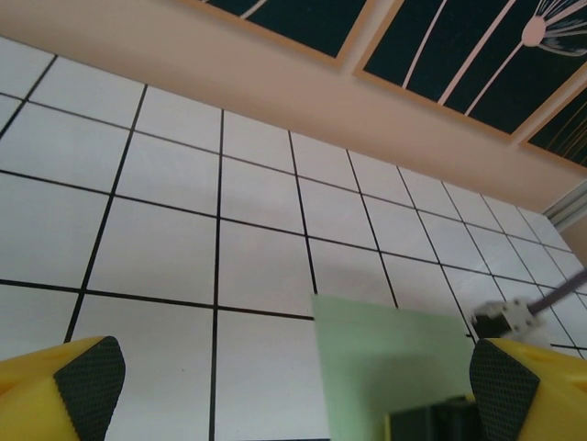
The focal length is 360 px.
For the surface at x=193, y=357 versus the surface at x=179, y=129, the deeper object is the surface at x=179, y=129.
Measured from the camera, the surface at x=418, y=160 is 63.0 cm away.
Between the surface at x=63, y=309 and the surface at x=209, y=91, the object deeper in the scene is the surface at x=209, y=91.
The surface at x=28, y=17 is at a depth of 40.4 cm.
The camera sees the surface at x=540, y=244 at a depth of 65.3 cm.
